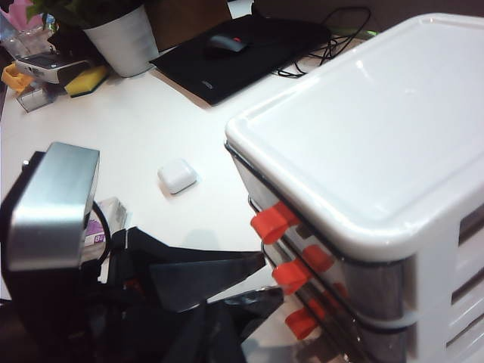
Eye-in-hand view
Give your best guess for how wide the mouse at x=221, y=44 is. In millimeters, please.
44

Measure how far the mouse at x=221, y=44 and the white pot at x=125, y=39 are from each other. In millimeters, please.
272

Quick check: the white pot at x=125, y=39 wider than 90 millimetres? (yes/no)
Yes

